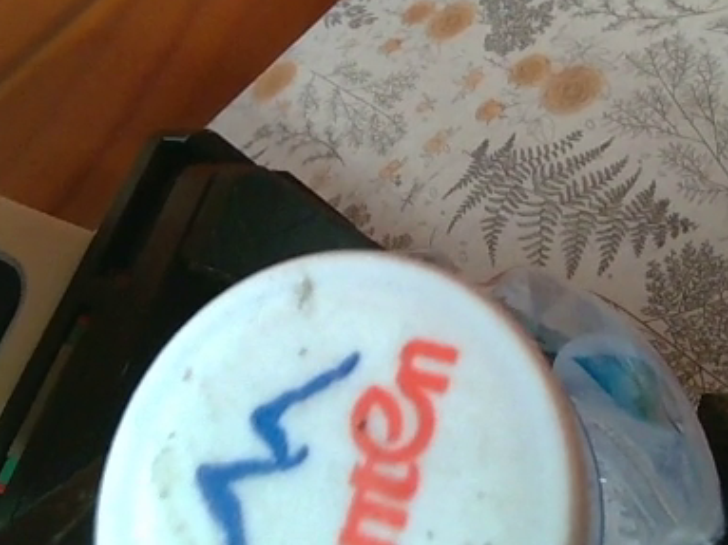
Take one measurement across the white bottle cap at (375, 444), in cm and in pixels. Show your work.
True size ≈ 4.2 cm
Edges: (113, 444), (580, 444)
Apparent size = 580 - 113 = 467 px
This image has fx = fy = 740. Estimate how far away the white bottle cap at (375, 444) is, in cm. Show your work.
Distance = focal length · true size / apparent size = 740 · 4.2 / 467 = 6.7 cm
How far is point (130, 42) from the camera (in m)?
0.656
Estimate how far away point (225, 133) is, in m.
0.637
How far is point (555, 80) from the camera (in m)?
0.484
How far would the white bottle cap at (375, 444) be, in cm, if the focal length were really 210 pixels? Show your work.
Distance = focal length · true size / apparent size = 210 · 4.2 / 467 = 1.9 cm
